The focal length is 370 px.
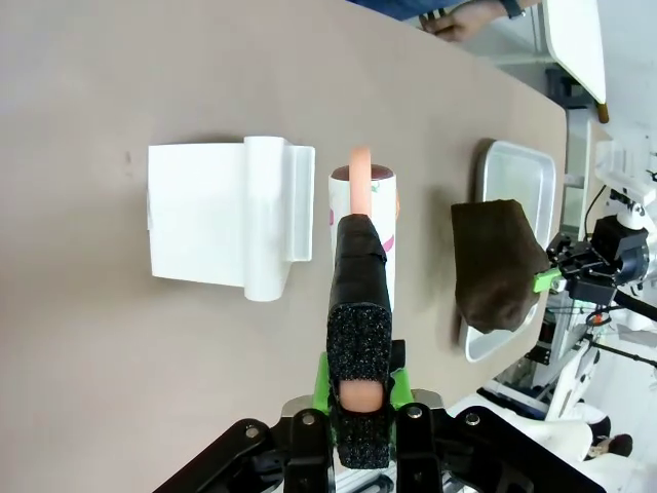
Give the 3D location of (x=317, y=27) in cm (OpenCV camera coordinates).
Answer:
(-1.0, -21.6, 31.4)

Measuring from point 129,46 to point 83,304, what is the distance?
0.20 metres

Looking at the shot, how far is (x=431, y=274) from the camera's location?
492 mm

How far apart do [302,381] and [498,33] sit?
2.28 meters

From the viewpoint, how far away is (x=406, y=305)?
18.59 inches

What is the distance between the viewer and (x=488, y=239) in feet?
1.28

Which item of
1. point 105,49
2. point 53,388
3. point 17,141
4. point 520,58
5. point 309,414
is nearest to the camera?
point 309,414

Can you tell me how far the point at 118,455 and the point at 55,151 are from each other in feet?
0.90

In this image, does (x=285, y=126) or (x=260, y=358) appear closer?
(x=285, y=126)

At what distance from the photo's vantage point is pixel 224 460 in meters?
0.08

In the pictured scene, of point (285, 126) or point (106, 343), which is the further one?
point (285, 126)

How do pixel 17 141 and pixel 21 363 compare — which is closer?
pixel 17 141

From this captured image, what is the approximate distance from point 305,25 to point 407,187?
0.711 feet

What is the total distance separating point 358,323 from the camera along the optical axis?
0.330 feet

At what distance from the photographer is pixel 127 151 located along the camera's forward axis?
24.5 cm

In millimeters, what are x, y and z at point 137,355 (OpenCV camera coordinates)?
(-162, 88, 279)

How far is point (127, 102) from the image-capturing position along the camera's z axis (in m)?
0.24

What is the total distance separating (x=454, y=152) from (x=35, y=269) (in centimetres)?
48.8

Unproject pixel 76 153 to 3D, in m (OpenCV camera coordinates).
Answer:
(-0.183, -0.072, 0.222)

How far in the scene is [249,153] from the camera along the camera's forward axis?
222 millimetres

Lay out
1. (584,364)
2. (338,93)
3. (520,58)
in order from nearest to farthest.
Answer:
(338,93) → (520,58) → (584,364)

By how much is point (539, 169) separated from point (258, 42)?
597 mm

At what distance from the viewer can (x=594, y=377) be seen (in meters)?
2.80
